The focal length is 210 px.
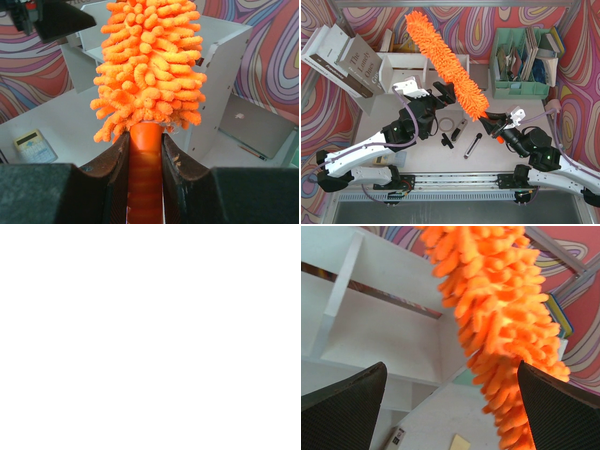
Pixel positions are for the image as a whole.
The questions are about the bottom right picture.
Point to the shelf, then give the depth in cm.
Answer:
(379, 331), 34.4 cm

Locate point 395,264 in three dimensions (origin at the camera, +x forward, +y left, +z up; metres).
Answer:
(0.321, 0.083, 0.111)

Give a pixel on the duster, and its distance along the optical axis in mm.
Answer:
(497, 298), 142 mm

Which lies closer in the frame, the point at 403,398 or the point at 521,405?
the point at 521,405

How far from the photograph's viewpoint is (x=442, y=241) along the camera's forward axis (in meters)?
0.141

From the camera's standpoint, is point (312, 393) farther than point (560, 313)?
No

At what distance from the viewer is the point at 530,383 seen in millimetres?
124

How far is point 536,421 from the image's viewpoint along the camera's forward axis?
11.3 centimetres

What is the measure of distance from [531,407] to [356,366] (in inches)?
9.59

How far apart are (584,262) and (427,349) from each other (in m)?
0.701

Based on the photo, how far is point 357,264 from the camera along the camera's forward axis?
1.041 feet

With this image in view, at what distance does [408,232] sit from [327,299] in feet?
1.289

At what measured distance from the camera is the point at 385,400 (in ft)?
1.371

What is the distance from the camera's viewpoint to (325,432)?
0.079 meters

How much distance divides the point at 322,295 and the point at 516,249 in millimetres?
306

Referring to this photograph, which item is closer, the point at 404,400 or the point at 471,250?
the point at 471,250

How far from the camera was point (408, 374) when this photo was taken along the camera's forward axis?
0.327m

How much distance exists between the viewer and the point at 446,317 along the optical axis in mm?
412

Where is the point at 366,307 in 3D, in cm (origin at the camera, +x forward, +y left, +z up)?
(35.9, 14.2, 5.2)
